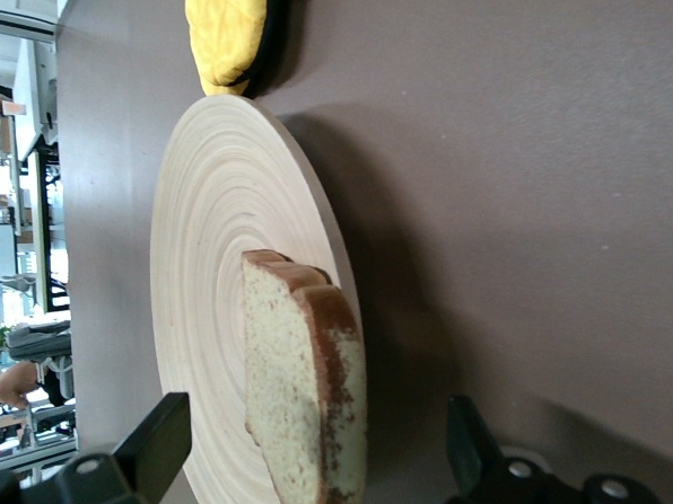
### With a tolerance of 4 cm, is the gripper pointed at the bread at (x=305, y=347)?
yes

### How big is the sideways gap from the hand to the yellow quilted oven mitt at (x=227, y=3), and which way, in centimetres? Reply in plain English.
About 6.4 cm left, I think.

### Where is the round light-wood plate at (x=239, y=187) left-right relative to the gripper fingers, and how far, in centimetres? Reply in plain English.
Looks like 6.3 cm left.

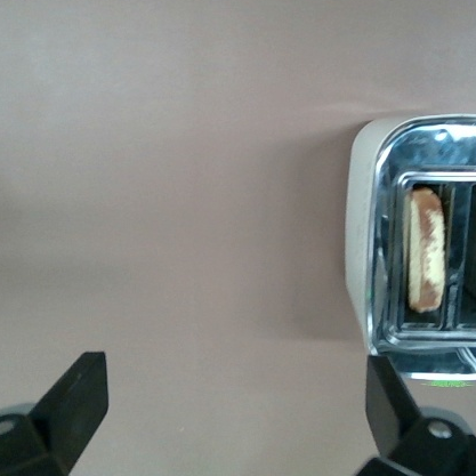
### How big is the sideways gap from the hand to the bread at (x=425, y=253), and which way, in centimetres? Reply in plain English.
About 15.1 cm right, I think.

